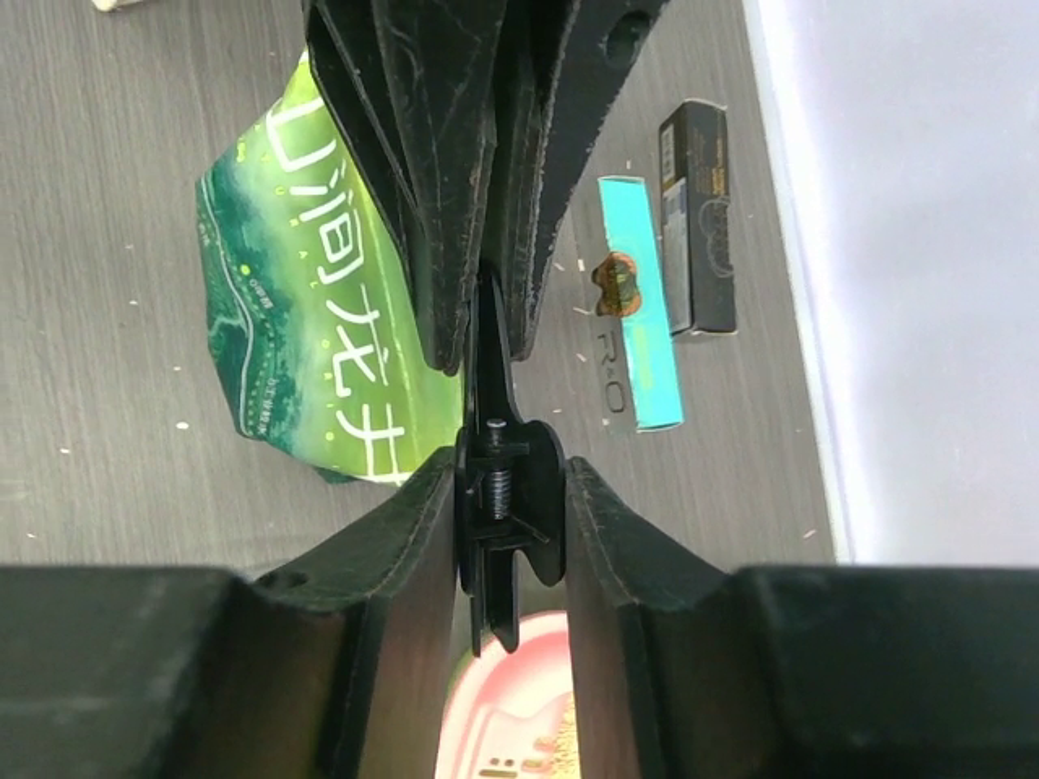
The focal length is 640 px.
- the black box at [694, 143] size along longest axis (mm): 185
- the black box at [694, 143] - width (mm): 50
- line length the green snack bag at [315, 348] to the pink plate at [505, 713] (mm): 225
